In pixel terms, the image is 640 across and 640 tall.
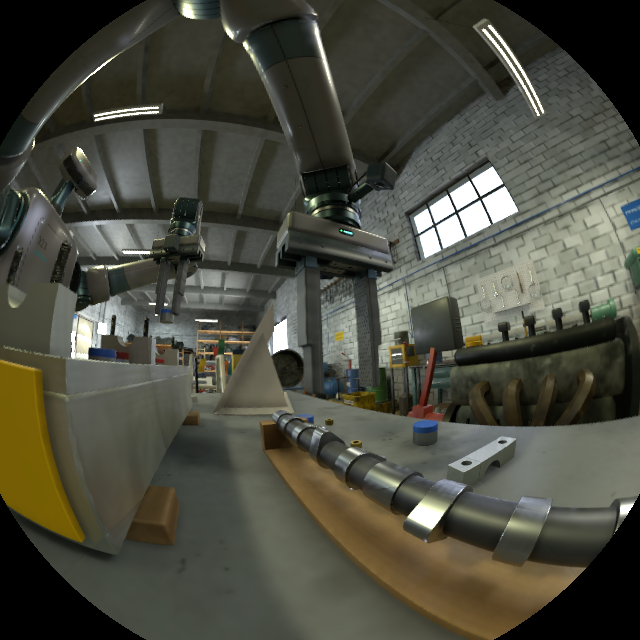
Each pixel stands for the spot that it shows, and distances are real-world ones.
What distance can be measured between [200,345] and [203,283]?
4.229 metres

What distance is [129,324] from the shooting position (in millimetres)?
11427

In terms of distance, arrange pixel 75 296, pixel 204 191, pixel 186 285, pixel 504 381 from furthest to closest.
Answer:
1. pixel 186 285
2. pixel 204 191
3. pixel 504 381
4. pixel 75 296

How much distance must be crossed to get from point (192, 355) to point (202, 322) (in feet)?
53.195

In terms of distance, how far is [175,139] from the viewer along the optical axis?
2.502 m

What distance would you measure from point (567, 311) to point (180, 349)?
16.790 m

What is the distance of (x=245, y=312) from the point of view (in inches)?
620.63

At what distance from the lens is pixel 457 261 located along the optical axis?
2745 mm

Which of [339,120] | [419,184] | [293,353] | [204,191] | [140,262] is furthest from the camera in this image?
[204,191]

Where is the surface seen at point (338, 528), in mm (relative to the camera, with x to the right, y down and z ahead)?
(11, 127, 90)

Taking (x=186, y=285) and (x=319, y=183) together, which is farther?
(x=186, y=285)

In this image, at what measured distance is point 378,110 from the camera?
247.7 centimetres

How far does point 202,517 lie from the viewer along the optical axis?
0.095 metres

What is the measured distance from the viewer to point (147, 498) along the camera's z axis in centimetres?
7.8

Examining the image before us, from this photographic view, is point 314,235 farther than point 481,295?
No

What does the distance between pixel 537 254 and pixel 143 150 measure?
258.14 inches

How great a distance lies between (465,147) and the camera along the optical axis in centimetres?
225.5

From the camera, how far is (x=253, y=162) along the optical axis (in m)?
3.463

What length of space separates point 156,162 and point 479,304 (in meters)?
6.449

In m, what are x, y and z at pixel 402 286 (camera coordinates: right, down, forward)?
(1.522, -0.618, 3.826)

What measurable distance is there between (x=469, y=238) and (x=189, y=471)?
3.591 meters

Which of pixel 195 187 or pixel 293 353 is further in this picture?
pixel 195 187

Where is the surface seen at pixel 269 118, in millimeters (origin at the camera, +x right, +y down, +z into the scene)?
(-845, -3372, 2504)
